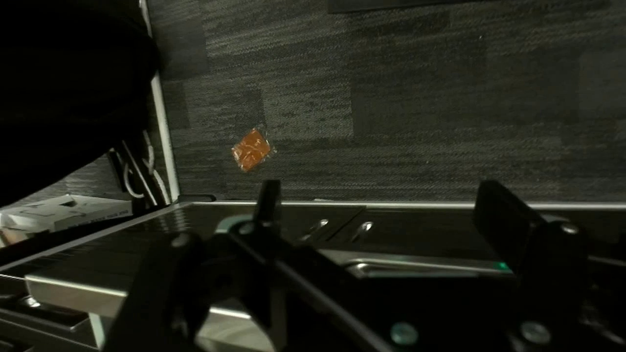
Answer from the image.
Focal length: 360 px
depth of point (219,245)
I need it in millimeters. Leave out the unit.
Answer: 115
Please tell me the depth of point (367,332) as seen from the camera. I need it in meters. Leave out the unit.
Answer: 0.070
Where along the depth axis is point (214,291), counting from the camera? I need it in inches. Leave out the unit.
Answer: 4.5
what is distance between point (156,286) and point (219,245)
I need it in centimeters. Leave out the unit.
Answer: 2.9
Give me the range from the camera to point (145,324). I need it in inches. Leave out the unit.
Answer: 3.0
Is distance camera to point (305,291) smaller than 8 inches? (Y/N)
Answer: Y
